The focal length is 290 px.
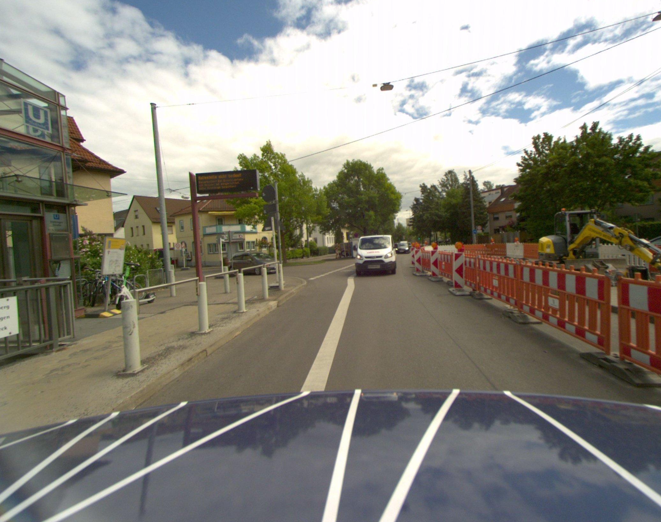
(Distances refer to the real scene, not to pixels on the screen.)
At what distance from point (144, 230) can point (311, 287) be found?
45.8 meters

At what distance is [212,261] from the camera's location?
123 ft

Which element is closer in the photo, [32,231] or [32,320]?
[32,320]

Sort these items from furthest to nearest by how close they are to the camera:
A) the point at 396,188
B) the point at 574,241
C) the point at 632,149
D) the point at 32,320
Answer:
1. the point at 396,188
2. the point at 632,149
3. the point at 574,241
4. the point at 32,320

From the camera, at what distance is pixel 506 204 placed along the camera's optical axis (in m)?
46.1

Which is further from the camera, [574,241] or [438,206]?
[438,206]

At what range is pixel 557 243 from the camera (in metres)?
10.4

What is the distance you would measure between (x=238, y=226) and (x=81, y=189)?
18.1 meters

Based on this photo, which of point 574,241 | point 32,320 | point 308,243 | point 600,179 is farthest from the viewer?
point 308,243

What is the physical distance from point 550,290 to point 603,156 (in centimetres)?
2614

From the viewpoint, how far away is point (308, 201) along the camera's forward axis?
2663cm

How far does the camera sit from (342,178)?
31.3m

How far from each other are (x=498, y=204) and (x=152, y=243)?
186 feet

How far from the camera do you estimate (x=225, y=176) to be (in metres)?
7.81

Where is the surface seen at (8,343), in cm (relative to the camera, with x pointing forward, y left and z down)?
(424, 408, 104)

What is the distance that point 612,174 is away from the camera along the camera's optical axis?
22.4 meters

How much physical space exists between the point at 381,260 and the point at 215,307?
818 cm

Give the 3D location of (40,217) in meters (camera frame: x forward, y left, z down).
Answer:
(6.37, 5.72, -0.89)

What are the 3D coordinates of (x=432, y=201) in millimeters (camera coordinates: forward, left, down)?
(68702, -25530, -14655)

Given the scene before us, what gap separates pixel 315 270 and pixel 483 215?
41.3 m

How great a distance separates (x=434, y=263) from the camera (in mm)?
10960

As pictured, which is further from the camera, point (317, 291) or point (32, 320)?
point (317, 291)

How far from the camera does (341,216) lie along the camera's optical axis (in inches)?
1288
